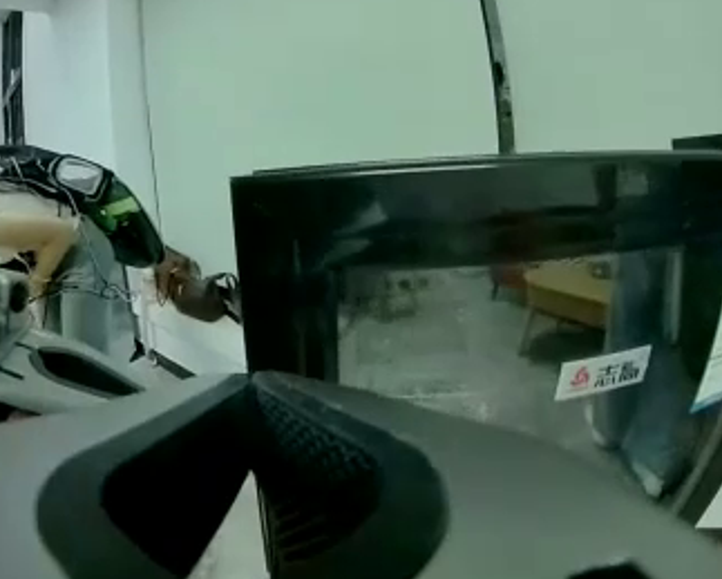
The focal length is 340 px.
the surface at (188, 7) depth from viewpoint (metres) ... 1.10
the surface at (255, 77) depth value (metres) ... 1.10
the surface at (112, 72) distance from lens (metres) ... 1.21
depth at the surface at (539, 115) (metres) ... 0.84
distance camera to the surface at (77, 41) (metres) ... 1.23
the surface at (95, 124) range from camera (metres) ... 1.37
